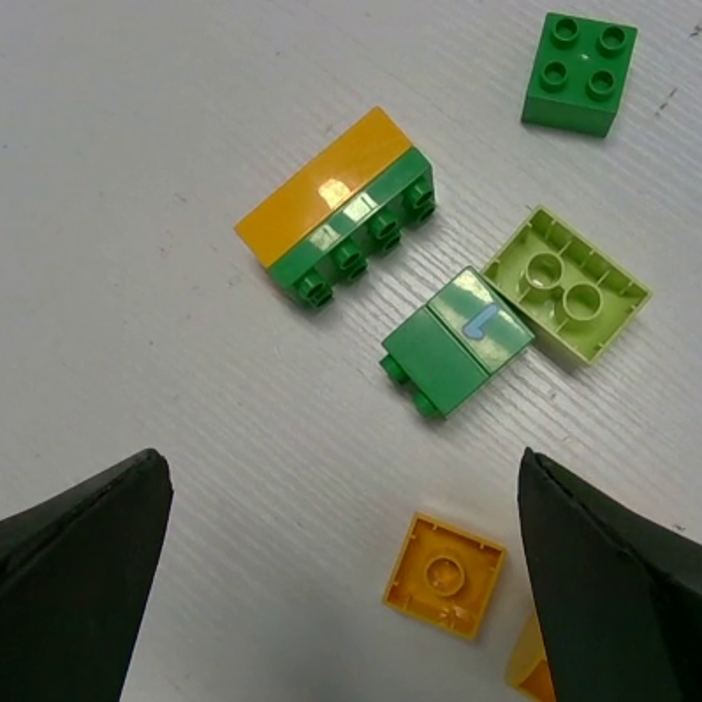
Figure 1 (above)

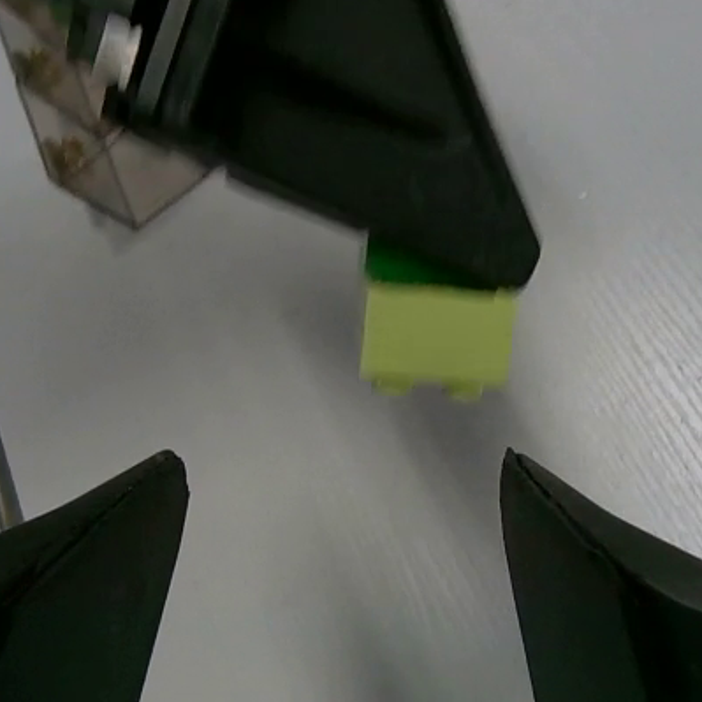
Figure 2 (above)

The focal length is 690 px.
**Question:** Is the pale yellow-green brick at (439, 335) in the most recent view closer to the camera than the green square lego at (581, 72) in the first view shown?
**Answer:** yep

